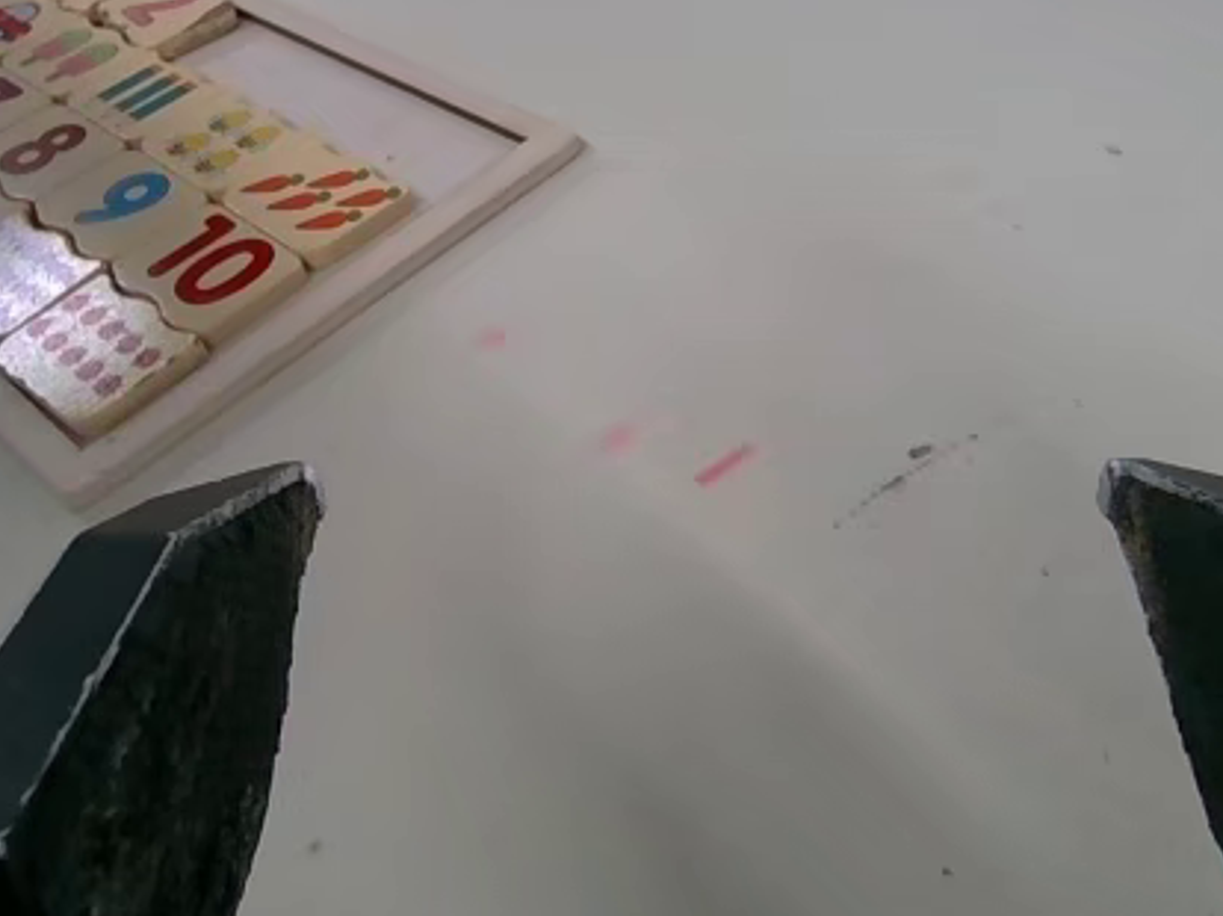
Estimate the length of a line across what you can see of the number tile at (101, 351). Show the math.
Real size: about 2.8 cm
Edge pixels: (36, 400), (157, 310)
Apparent size = sqrt((157 - 36)^2 + (400 - 310)^2) = 151 px
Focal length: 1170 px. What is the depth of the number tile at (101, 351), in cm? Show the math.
Distance from the camera = focal length * real size / apparent size = 1170 * 2.8 / 151 = 21.7 cm
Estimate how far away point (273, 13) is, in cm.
31.5
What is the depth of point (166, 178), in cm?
25.9
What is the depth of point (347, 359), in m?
0.216
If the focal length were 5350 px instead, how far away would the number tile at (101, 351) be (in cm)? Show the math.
Distance from the camera = focal length * real size / apparent size = 5350 * 2.8 / 151 = 99.2 cm
